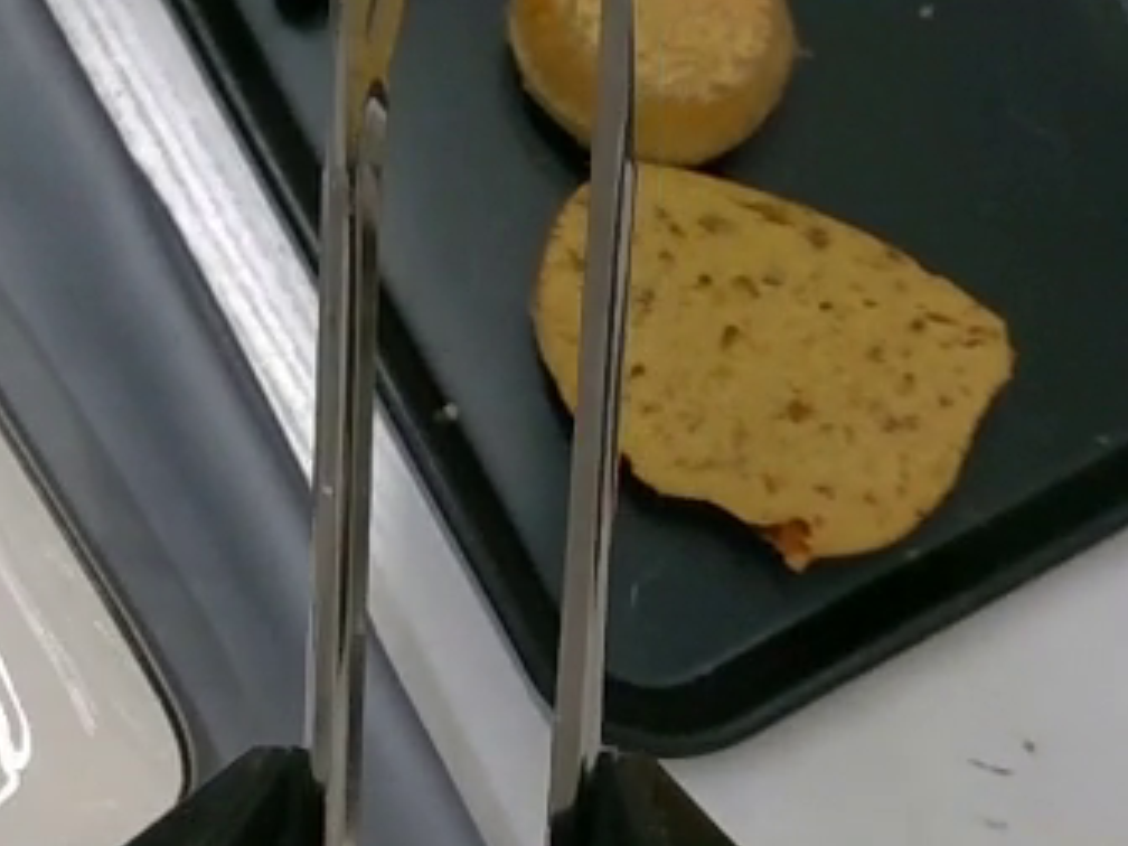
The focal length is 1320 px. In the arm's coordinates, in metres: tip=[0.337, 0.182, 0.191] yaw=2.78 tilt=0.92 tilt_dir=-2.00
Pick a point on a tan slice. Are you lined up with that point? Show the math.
Tan slice: at (817, 377)
Where the gripper would land if lowered vertically: (414, 725)
Gap right in the picture ≈ 0.093 m
Gap up in the picture ≈ 0.082 m
Picture right, in the arm's axes = (cos(yaw), sin(yaw)) = (cos(2.78), sin(2.78)) = (-0.935, 0.354)
Picture up, in the arm's axes = (-sin(yaw), cos(yaw)) = (-0.354, -0.935)
Move = gap right × picture right + gap up × picture up = 0.093 × (-0.935, 0.354) + 0.082 × (-0.354, -0.935) = (-0.116, -0.044) m
Target = tip + move = (0.337, 0.182) + (-0.116, -0.044) = (0.221, 0.138) m
Length of the move = √((-0.116)² + (-0.044)²) = 0.124 m
Lined up (within 0.02 m)? 0.124 ≥ 0.02, so no
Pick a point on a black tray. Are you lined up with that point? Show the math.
Black tray: at (1049, 92)
Where the gripper would land if lowered vertically: (414, 725)
Gap right in the picture ≈ 0.163 m
Gap up in the picture ≈ 0.164 m
Picture right, in the arm's axes = (cos(yaw), sin(yaw)) = (cos(2.78), sin(2.78)) = (-0.935, 0.354)
Picture up, in the arm's axes = (-sin(yaw), cos(yaw)) = (-0.354, -0.935)
Move = gap right × picture right + gap up × picture up = 0.163 × (-0.935, 0.354) + 0.164 × (-0.354, -0.935) = (-0.210, -0.096) m
Target = tip + move = (0.337, 0.182) + (-0.210, -0.096) = (0.127, 0.086) m
Length of the move = √((-0.210)² + (-0.096)²) = 0.231 m
Lined up (within 0.02 m)? 0.231 ≥ 0.02, so no
